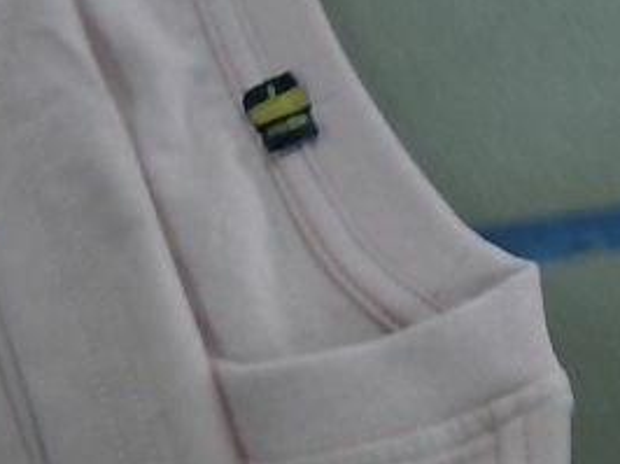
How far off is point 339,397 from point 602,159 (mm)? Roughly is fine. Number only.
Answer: 78
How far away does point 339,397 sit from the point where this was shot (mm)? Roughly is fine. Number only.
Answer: 183
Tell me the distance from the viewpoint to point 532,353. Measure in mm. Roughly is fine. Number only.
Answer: 178
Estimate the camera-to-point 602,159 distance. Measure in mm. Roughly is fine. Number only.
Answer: 218
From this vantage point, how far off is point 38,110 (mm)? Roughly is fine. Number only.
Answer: 221
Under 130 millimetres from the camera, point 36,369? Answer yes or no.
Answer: No
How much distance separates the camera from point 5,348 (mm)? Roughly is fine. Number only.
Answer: 210
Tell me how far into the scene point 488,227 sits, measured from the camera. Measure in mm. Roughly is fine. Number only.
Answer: 215
